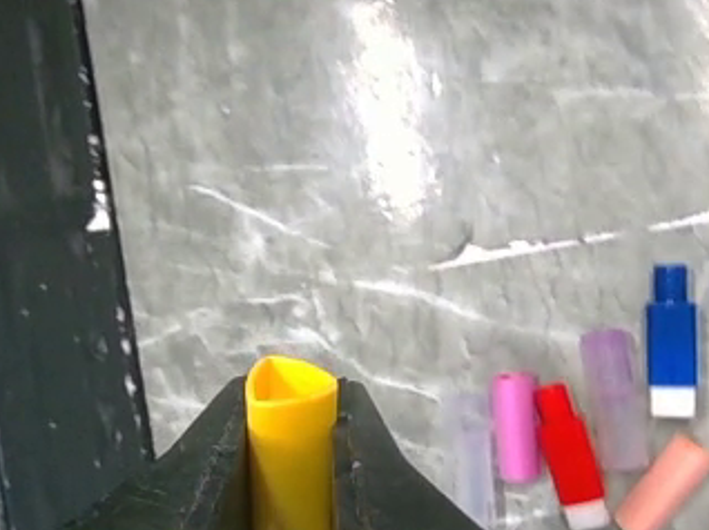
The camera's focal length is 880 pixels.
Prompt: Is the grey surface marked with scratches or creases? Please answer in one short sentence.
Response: Yes, the grey surface is marked with scratches or creases.

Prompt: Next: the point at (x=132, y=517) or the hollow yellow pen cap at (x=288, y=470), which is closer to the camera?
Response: The point at (x=132, y=517)

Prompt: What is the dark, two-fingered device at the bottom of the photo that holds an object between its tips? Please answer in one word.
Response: Gripper

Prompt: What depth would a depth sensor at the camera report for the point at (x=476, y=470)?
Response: 260 millimeters

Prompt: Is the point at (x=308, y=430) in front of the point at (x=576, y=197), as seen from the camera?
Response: Yes

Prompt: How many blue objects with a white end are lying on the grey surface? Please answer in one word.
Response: One

